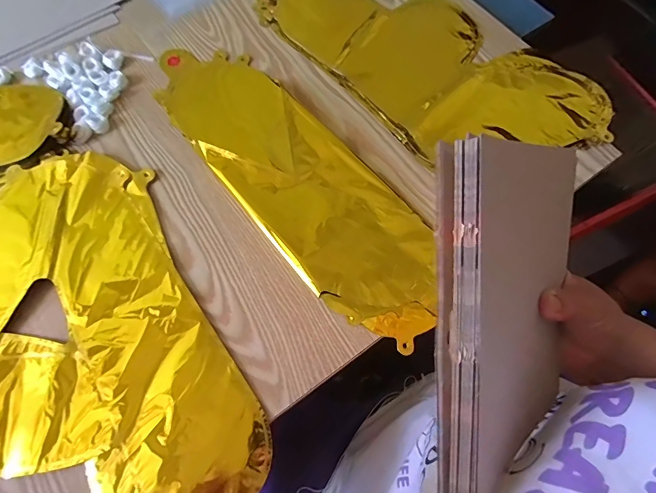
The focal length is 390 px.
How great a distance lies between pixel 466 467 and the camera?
188 mm

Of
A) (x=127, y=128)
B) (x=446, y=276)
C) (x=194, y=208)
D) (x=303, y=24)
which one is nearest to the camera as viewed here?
(x=446, y=276)

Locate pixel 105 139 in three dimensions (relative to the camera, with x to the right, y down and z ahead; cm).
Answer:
(-24.5, -11.6, 44.5)

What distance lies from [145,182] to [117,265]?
0.10 meters

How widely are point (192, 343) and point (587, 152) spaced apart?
469 mm

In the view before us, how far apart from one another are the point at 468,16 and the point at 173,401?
586 millimetres

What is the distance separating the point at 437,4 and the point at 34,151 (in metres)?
0.53

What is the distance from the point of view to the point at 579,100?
0.47 meters

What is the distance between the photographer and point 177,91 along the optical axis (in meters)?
0.48

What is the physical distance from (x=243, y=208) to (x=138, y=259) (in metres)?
0.11

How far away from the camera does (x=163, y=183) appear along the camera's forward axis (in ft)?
1.39

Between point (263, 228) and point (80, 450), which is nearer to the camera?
point (80, 450)

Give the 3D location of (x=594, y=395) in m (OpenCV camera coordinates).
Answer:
(0.168, 0.094, 0.236)

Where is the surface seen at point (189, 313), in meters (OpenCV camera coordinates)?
(-0.127, 0.062, 0.357)

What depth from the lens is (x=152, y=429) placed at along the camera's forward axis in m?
0.31

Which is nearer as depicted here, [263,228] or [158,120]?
[263,228]

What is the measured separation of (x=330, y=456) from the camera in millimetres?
600

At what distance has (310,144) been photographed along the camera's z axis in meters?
0.43

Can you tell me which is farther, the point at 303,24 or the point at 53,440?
the point at 303,24

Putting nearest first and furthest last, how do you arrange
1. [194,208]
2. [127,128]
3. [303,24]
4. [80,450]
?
[80,450], [194,208], [127,128], [303,24]

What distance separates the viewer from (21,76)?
1.567ft

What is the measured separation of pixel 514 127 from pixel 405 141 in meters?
0.13

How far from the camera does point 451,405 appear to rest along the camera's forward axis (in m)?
0.19
